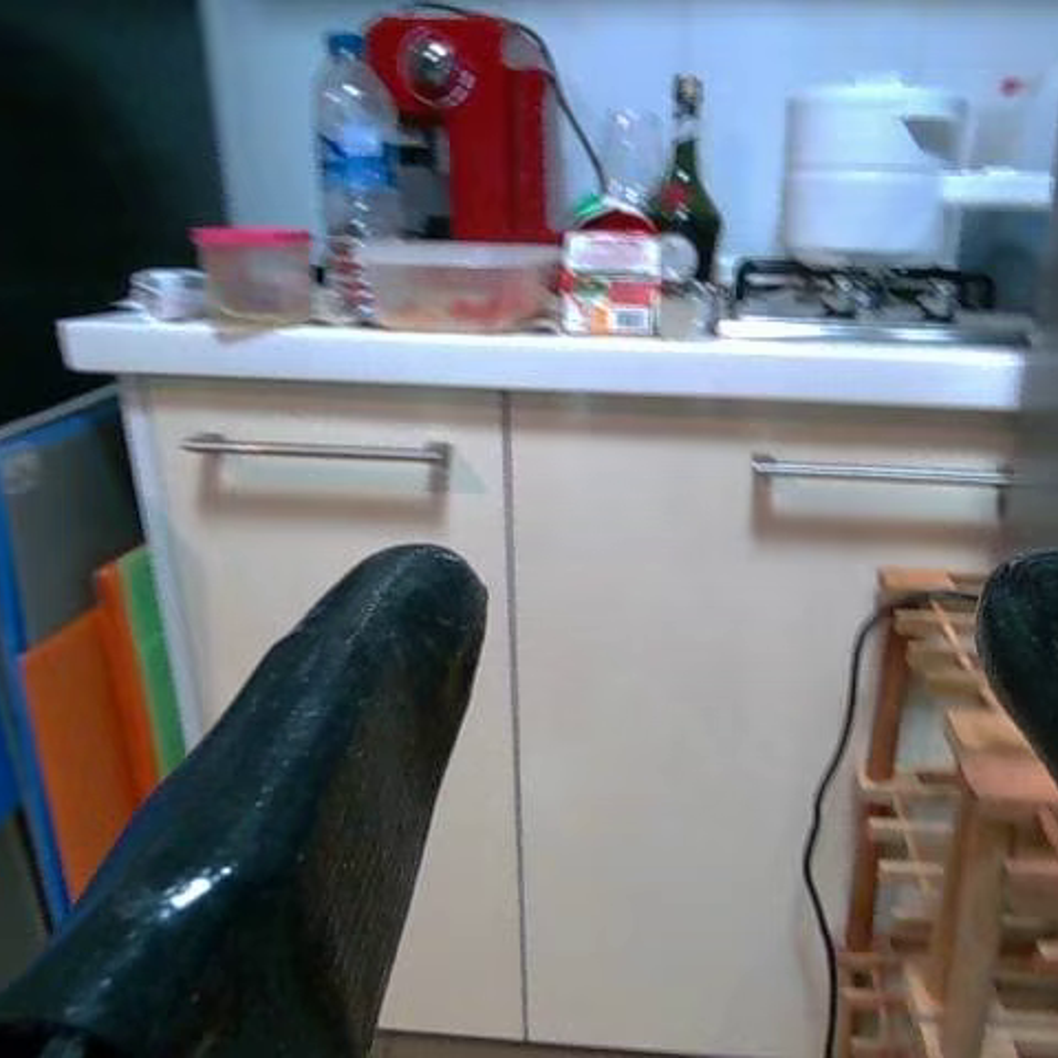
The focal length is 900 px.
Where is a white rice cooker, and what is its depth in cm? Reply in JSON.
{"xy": [878, 186], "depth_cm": 78.9}
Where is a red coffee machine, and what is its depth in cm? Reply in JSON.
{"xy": [468, 78], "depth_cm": 82.9}
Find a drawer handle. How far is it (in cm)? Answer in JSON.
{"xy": [765, 468], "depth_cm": 66.0}
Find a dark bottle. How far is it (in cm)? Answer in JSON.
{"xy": [684, 208], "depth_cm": 82.6}
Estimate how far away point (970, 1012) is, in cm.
48.1
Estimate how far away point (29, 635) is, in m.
0.707
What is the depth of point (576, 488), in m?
0.690
